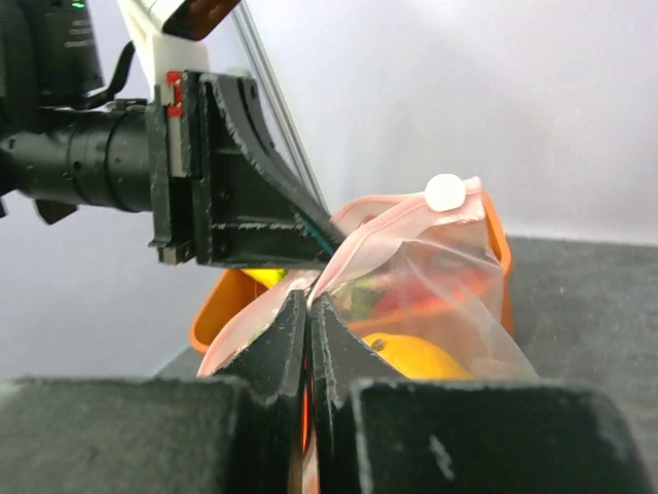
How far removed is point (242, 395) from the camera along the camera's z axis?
3.6cm

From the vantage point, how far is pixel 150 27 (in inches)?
7.98

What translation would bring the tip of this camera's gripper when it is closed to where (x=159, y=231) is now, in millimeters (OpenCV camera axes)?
(-79, -25, 72)

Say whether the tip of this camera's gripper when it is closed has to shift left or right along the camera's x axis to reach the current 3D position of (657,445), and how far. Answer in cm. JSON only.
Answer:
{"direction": "right", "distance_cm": 30.4}

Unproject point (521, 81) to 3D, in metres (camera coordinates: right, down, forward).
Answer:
(0.283, -0.242, 0.660)

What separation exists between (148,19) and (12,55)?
0.244ft

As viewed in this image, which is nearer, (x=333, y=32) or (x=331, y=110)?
(x=333, y=32)

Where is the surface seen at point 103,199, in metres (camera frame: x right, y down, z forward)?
(-0.124, -0.026, 0.240)

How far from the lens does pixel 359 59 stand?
32.48 inches

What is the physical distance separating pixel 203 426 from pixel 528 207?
0.812m

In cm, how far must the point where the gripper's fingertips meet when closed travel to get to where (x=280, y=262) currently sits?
9.2

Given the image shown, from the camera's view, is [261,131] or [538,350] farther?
[538,350]

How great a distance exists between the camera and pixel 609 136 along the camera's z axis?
624 mm

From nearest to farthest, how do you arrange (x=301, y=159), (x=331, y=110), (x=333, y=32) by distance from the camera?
(x=333, y=32), (x=331, y=110), (x=301, y=159)

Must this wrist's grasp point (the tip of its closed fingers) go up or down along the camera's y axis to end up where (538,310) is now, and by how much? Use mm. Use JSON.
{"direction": "down", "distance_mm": 67}

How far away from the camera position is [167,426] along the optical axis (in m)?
0.031

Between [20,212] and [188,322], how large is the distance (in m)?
0.374

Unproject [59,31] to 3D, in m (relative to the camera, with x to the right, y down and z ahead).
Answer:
(-0.136, -0.108, 0.217)

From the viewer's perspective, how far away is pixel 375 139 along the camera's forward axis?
2.967 feet

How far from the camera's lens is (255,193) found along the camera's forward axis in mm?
232

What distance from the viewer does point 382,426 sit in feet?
0.104

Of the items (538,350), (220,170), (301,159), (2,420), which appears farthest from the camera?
(301,159)

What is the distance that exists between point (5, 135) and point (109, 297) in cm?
63.2

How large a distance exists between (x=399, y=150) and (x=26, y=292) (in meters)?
0.715

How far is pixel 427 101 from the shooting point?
2.562 feet

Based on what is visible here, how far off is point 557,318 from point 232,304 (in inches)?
17.13

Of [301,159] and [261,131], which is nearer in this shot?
[261,131]
